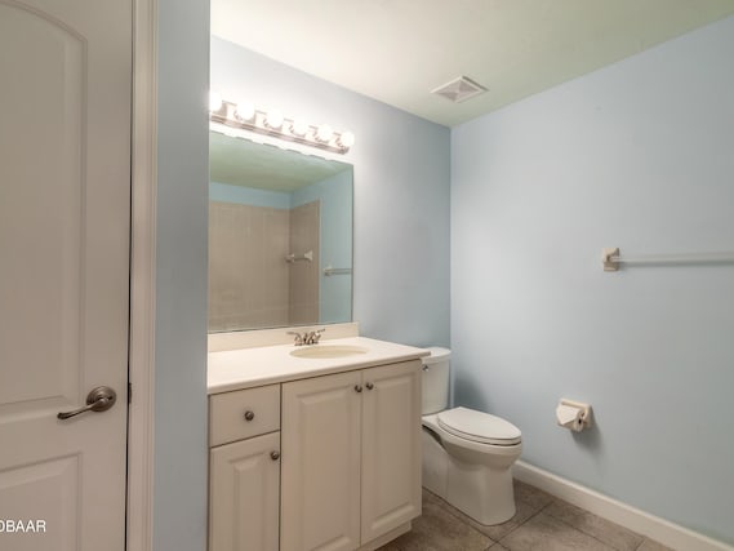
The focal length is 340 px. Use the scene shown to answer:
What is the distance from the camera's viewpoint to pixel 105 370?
2.93ft

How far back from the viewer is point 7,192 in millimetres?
783

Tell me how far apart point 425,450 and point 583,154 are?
1.93m

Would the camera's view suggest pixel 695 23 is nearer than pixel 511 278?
Yes

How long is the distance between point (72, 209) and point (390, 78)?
167cm

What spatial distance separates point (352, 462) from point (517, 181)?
189cm

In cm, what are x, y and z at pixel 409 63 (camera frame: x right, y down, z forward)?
(22, -111, 179)

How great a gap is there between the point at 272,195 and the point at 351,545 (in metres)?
1.62

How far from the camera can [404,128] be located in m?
2.29

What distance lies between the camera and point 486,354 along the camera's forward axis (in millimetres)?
2360

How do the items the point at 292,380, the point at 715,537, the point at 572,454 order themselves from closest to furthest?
the point at 292,380 < the point at 715,537 < the point at 572,454

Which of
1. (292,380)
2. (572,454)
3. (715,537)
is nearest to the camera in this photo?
(292,380)

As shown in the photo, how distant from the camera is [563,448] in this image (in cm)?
198

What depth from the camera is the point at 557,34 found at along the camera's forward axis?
5.22 ft

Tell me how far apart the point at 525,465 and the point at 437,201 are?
1807 millimetres

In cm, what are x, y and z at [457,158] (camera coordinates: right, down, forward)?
(66, -87, 254)

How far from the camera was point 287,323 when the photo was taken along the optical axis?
181 cm

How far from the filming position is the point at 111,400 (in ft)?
2.91

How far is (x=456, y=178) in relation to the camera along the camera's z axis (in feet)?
8.38

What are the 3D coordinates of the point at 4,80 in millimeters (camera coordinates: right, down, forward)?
(-867, -465, 782)

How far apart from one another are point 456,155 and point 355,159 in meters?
0.91

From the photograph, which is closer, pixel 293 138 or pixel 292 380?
pixel 292 380
